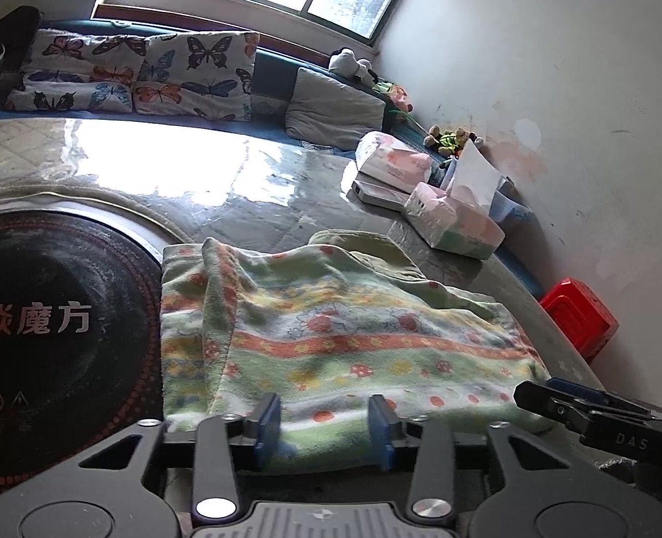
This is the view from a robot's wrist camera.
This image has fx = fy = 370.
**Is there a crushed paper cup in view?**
No

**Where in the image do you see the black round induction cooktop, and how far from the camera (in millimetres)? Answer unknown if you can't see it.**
(23, 341), 142 mm

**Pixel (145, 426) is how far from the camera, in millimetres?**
The depth is 84 mm.

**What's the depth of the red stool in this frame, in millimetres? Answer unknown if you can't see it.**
Its depth is about 1157 mm.

